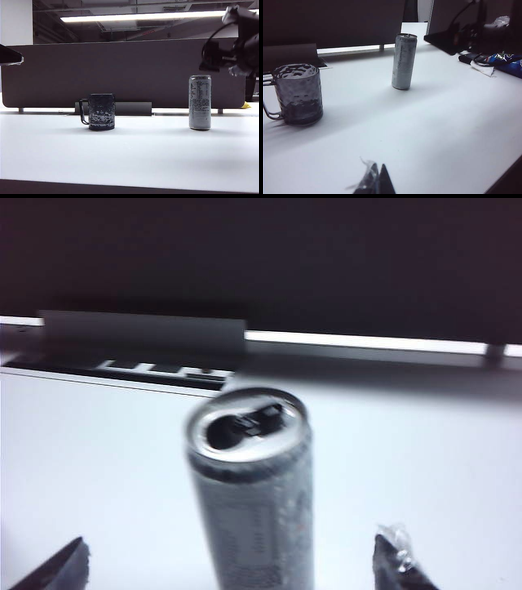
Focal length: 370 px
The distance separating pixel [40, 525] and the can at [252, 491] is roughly 26.1 cm.
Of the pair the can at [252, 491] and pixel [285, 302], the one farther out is pixel [285, 302].
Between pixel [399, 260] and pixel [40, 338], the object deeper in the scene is pixel [40, 338].
